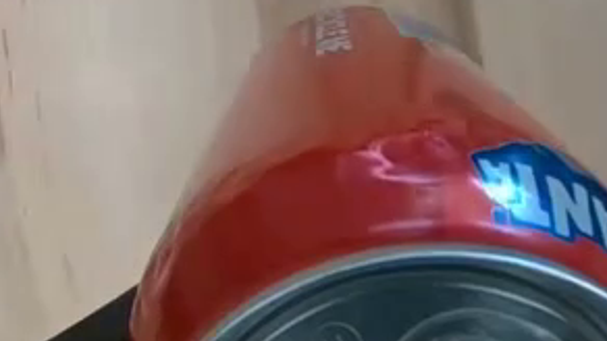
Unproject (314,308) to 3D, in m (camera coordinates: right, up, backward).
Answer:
(0.001, -0.014, -0.066)

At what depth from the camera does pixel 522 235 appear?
6.4 cm

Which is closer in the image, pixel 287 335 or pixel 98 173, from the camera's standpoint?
pixel 287 335

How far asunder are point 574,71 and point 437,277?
212mm

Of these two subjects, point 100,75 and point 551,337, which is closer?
point 551,337

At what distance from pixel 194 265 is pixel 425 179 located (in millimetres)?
26

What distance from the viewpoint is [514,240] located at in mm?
64

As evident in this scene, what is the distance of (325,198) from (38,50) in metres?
0.240

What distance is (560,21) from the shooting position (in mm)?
250

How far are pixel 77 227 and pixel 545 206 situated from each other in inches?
9.66

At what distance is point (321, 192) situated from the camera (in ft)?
0.221

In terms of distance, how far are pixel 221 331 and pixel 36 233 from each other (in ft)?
0.783

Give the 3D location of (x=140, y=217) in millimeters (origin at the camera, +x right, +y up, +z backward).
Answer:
(-68, -20, -284)

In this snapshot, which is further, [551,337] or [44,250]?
[44,250]

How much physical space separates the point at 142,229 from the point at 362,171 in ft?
0.755

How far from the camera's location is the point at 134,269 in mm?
285

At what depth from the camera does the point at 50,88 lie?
0.277 metres

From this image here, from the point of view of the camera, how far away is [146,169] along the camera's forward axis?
282mm

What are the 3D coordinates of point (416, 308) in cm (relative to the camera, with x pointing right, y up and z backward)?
(1.1, -1.4, -6.7)

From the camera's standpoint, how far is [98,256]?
0.283m

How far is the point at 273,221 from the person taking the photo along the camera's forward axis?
0.068m
